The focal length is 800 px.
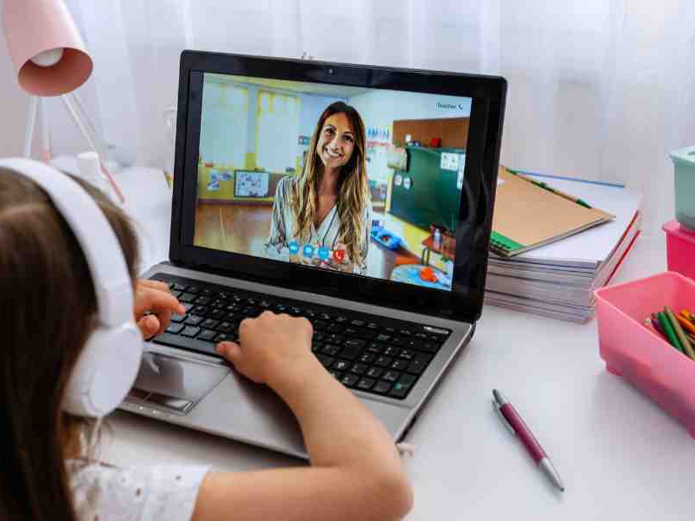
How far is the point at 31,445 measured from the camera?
481 mm

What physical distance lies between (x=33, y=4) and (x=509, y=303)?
2.22 ft

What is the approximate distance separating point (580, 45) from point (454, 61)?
0.58ft

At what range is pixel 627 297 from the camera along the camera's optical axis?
0.80 metres

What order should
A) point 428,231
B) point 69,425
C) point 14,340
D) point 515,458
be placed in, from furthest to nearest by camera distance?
point 428,231 → point 515,458 → point 69,425 → point 14,340

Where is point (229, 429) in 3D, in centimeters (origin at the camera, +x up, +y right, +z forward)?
(-14, -10, 68)

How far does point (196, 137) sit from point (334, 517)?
0.53 m

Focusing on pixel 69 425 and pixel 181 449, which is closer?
pixel 69 425

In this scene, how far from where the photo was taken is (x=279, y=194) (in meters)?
0.91

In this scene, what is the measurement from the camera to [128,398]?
2.39ft

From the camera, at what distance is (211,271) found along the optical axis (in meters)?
0.96

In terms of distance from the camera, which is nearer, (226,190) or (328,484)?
(328,484)

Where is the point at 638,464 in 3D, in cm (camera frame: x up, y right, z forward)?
(-17, 24, 66)

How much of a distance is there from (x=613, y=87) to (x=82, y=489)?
86cm

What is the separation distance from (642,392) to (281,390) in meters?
0.34

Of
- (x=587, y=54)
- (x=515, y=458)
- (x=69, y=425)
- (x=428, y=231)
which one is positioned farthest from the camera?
(x=587, y=54)

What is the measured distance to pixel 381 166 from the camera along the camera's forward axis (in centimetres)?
86

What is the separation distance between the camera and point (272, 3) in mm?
1225

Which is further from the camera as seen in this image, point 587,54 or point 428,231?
point 587,54

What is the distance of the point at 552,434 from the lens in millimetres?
699

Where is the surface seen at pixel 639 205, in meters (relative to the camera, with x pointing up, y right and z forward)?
(0.07, 0.38, 1.04)

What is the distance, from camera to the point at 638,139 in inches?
43.5

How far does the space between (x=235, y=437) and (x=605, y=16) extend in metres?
0.76
